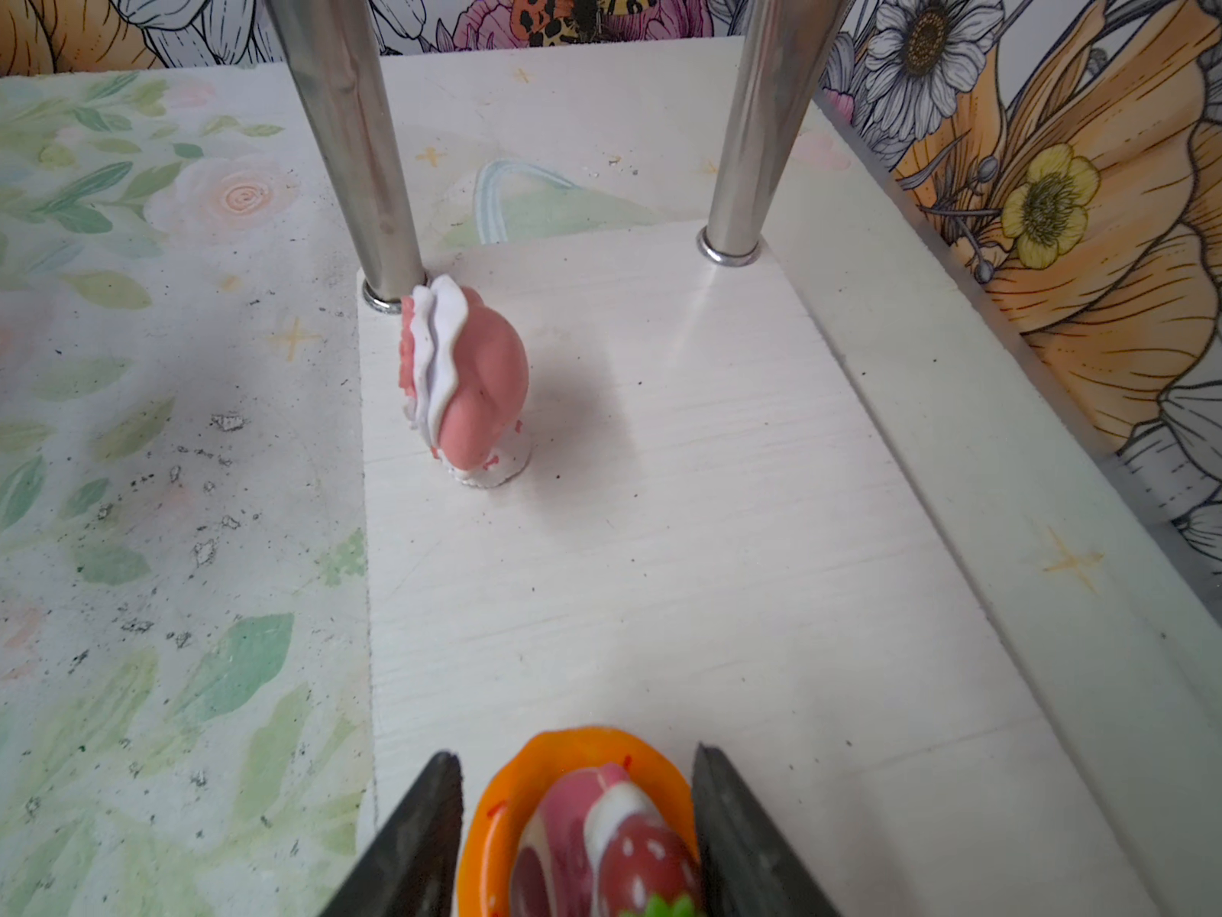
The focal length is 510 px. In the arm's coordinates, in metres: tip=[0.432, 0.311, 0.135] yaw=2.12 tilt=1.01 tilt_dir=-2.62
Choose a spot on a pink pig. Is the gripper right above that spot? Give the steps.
Pink pig: pixel (465, 364)
Spot straight below the gripper: (569, 780)
Gap right in the picture ≈ -0.029 m
Gap up in the picture ≈ 0.095 m
Picture right, in the arm's axes = (cos(yaw), sin(yaw)) = (cos(2.12), sin(2.12)) = (-0.522, 0.853)
Picture up, in the arm's axes = (-sin(yaw), cos(yaw)) = (-0.853, -0.522)
Move = gap right × picture right + gap up × picture up = -0.029 × (-0.522, 0.853) + 0.095 × (-0.853, -0.522) = (-0.066, -0.074) m
New position = tip + move = (0.432, 0.311) + (-0.066, -0.074) = (0.366, 0.237) m
Distance to move = √((-0.066)² + (-0.074)²) = 0.099 m
Lined up (within 0.02 m)? 0.099 ≥ 0.02, so no
